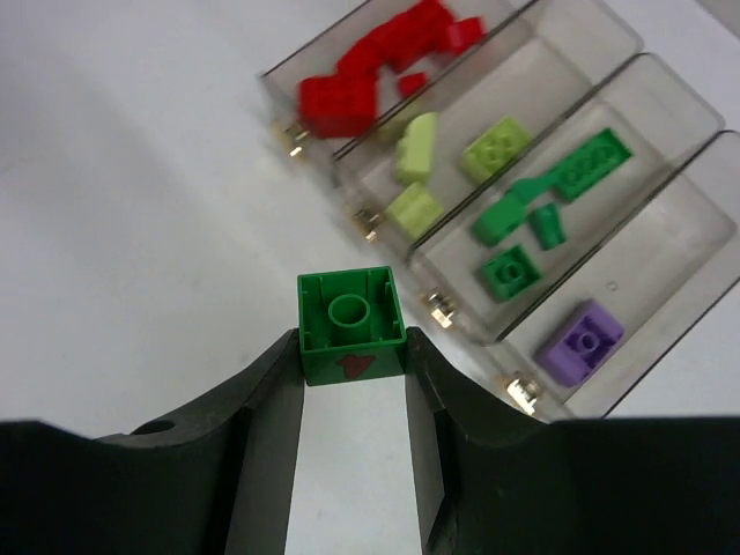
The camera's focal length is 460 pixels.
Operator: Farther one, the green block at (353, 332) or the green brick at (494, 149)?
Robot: The green brick
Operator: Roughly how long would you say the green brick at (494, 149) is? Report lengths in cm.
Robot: About 5.4 cm
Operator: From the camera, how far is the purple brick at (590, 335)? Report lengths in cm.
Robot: About 32.5 cm
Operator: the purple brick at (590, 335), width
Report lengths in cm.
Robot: About 3.6 cm
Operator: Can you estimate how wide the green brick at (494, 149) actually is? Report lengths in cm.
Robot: About 2.8 cm
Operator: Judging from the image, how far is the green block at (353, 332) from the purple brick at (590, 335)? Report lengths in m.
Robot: About 0.246 m
